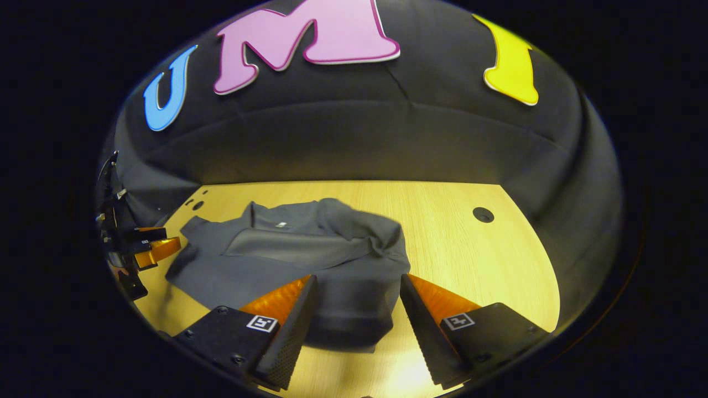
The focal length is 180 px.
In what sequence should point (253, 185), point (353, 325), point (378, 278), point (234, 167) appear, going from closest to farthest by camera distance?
point (353, 325)
point (378, 278)
point (234, 167)
point (253, 185)

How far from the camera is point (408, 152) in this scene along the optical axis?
0.35 metres

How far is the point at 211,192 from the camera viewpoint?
19.69 inches

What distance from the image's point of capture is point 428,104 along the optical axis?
0.24 meters

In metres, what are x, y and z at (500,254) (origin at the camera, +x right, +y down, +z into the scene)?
(0.266, 0.106, 0.229)

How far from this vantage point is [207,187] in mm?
540

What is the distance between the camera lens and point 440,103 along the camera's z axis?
238 millimetres

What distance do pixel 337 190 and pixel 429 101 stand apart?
0.31 meters

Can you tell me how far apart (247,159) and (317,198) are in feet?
0.74

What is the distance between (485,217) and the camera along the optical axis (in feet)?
1.01

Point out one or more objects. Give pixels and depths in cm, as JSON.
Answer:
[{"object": "table", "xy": [487, 260], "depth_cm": 22.7}, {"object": "shirt", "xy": [293, 254], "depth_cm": 26.6}]

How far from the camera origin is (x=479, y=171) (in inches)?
14.37

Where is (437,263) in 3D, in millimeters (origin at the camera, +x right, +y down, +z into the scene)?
(131, 109, 245)

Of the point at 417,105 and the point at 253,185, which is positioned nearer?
the point at 417,105

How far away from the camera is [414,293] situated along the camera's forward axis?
0.348 feet

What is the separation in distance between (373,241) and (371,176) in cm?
21.2

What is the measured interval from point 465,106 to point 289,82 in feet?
1.04

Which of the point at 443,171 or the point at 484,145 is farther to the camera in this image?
the point at 443,171
